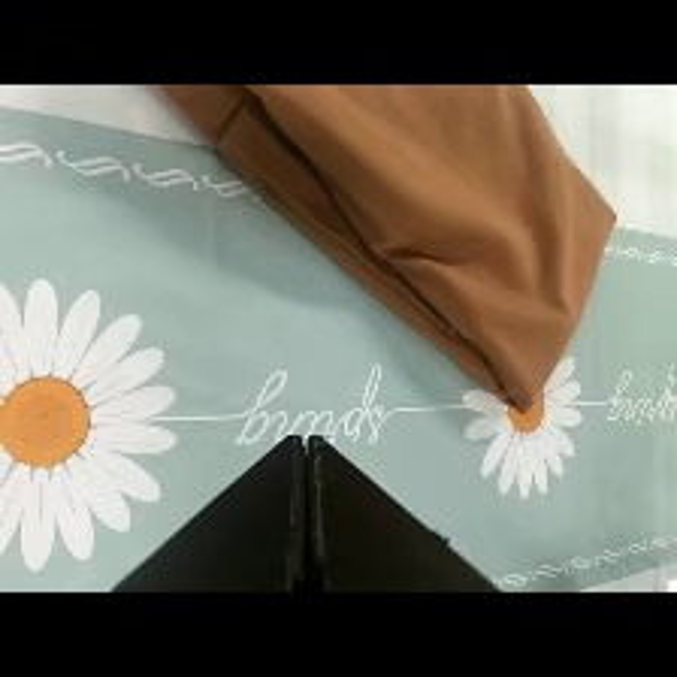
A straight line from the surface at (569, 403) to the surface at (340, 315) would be 21.1 centimetres long.
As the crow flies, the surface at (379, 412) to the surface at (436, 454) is 5.2 centimetres.
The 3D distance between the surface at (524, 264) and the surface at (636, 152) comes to 20.9 centimetres.
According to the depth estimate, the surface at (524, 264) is 45.5 centimetres from the camera.
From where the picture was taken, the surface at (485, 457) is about 46.3 centimetres away.
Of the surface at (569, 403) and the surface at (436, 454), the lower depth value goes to the surface at (436, 454).
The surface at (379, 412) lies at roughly 41.4 centimetres from the camera.
